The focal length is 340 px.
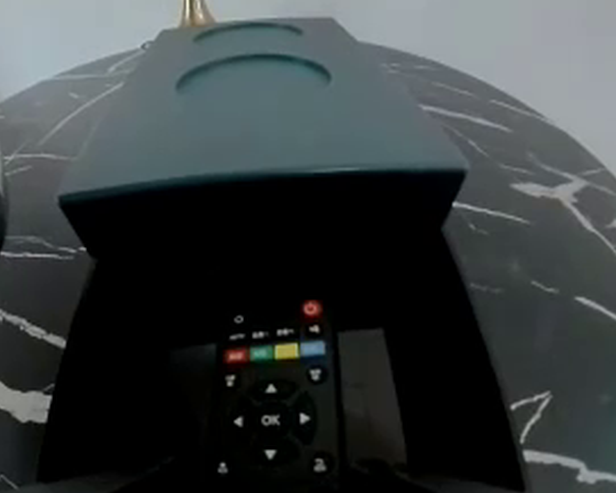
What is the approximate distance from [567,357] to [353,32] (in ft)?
1.567

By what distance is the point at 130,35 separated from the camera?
21.11 inches

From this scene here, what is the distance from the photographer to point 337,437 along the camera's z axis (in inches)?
3.56

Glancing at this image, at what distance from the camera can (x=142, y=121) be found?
0.444 feet

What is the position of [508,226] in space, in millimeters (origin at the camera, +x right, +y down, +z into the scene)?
(127, -15, 205)

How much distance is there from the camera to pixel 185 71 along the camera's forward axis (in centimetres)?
17.8

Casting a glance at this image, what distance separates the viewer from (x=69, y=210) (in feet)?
0.333

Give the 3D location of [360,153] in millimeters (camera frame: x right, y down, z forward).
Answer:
(18, -32, 118)

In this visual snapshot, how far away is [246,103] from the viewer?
0.147 metres

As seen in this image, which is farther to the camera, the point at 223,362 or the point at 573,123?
the point at 573,123

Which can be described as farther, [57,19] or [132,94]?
[57,19]

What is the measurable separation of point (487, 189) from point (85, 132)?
339 millimetres

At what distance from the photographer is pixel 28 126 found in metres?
0.308

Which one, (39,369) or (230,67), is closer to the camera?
(39,369)

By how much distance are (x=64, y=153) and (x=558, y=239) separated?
1.258 ft

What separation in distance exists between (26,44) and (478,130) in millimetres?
905

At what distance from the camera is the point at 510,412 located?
86 mm

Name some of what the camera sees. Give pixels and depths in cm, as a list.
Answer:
- black remote control (264, 482): 8.2 cm
- dark teal container (246, 103): 14.7 cm
